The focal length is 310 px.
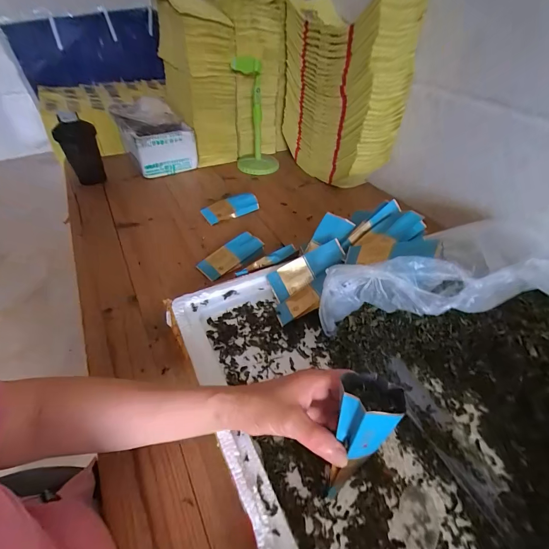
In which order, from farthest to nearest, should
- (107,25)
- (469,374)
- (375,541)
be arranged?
(107,25)
(469,374)
(375,541)

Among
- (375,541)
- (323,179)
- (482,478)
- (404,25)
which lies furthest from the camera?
(323,179)

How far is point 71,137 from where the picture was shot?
709 millimetres

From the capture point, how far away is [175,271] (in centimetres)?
57.9

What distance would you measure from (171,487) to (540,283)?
42.8cm

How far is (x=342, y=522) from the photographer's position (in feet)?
0.967

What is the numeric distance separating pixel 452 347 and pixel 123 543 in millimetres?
429

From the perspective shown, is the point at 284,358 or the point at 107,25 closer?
the point at 284,358

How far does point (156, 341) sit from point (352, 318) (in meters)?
0.293

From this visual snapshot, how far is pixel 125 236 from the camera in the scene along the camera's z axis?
25.85 inches

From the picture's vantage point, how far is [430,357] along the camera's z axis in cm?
42.0

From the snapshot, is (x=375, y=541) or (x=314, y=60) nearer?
(x=375, y=541)

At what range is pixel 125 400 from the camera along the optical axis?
0.307 metres

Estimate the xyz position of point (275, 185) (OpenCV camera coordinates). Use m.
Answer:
(0.002, -0.243, 0.846)

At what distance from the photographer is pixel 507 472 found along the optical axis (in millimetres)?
328

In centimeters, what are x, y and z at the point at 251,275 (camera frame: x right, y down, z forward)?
(-3.7, 0.1, 50.1)

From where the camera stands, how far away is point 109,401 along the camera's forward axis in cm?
30.5

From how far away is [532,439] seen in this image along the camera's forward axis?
0.339m

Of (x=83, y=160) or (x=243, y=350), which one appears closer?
(x=243, y=350)

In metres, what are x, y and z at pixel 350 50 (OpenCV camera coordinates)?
(0.163, -0.476, 0.662)

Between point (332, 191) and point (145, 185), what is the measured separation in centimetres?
49.3

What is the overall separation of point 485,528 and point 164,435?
12.41 inches

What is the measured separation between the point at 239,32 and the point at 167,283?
2.056 feet
